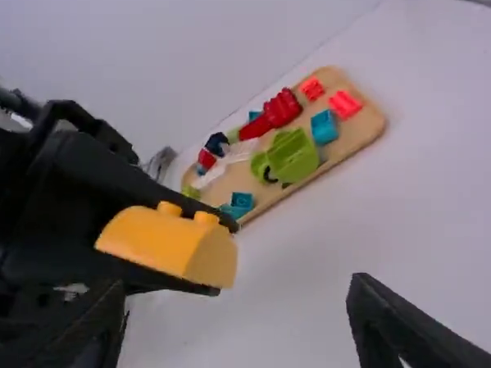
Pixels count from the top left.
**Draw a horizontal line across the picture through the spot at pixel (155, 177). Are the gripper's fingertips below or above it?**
In the picture, the gripper's fingertips are below the spot at pixel (155, 177).

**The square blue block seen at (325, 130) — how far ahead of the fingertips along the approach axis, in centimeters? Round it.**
Approximately 37 cm.

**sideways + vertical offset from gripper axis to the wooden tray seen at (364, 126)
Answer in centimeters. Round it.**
In the end effector's frame, pointing the fingers straight at the wooden tray seen at (364, 126) calls for a shift of 17 cm to the right and 6 cm down.

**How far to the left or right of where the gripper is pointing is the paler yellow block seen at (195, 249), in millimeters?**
My estimate is 13 mm to the left.

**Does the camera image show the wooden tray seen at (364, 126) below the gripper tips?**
No.

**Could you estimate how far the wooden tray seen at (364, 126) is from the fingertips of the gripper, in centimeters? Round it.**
About 39 cm from the wooden tray seen at (364, 126).

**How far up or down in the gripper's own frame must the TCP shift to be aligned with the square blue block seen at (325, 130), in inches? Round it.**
The up/down move of the end effector in its own frame that lines it up with the square blue block seen at (325, 130) is 3 in down.

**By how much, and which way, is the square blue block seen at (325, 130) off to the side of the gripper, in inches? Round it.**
Roughly 5 in to the right.

